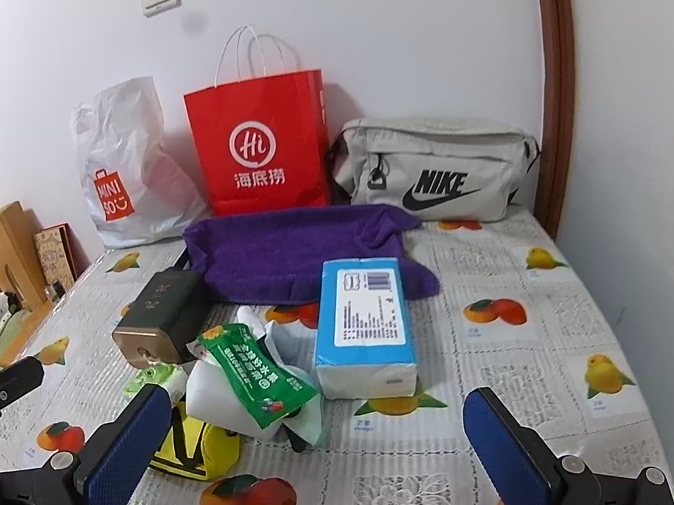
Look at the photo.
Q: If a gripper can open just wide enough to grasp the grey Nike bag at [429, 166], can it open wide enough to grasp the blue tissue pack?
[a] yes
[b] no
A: a
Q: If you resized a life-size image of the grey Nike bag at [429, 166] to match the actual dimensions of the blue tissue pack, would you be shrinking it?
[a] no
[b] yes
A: b
